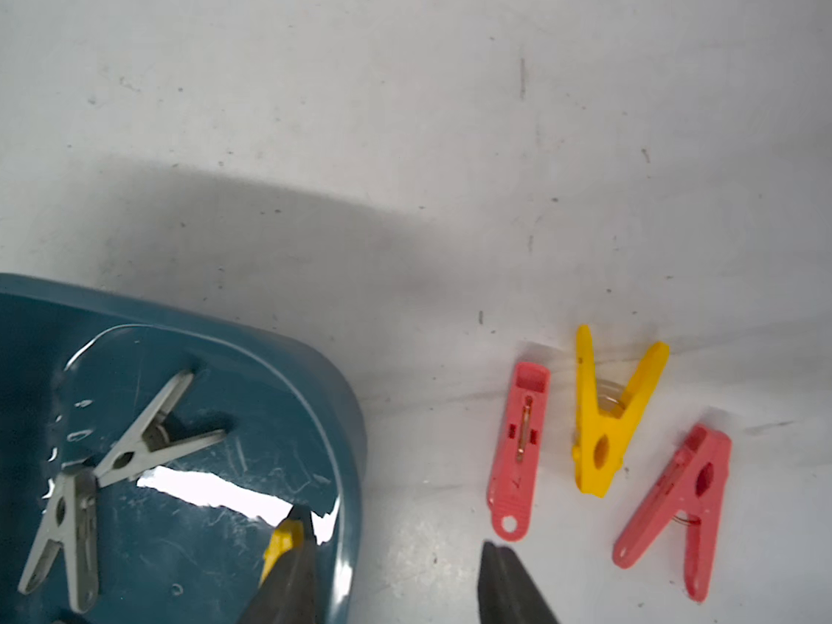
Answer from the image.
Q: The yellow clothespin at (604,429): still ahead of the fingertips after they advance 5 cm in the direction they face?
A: Yep
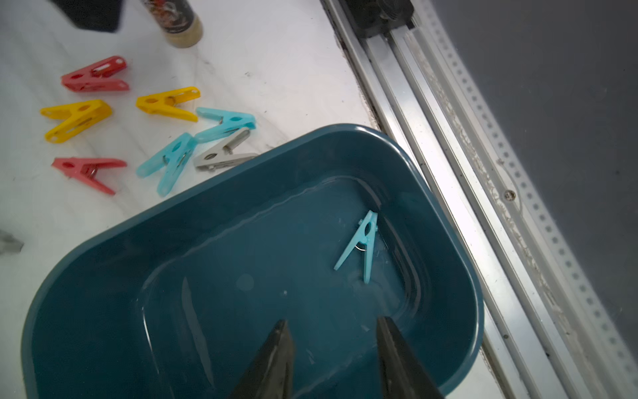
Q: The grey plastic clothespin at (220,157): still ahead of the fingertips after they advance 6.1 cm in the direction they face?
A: Yep
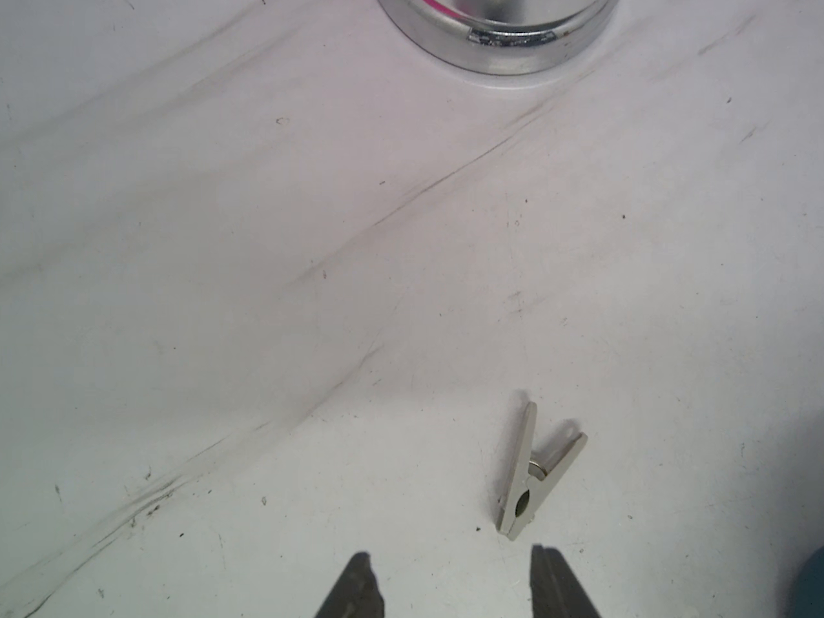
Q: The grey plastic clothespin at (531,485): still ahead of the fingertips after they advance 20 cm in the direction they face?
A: Nope
